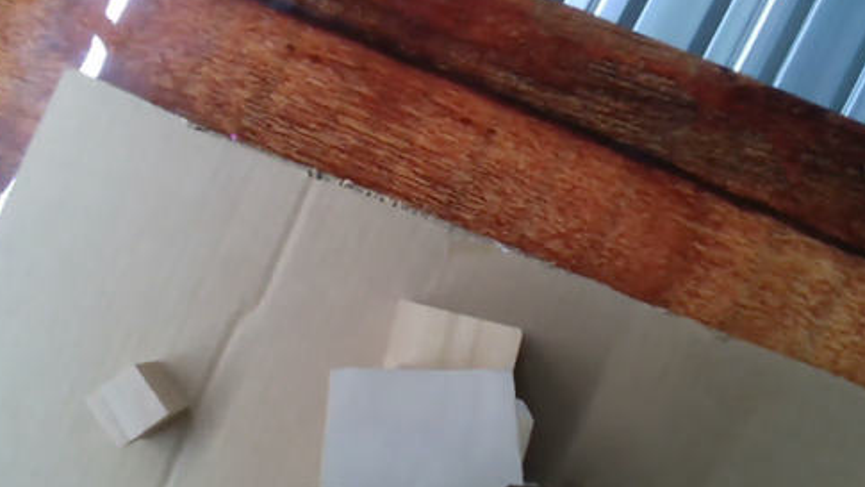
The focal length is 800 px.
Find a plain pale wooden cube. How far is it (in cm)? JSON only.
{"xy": [138, 400], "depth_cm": 39.9}
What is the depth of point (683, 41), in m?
0.43
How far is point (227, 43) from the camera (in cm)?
44.3
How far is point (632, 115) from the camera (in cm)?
43.3
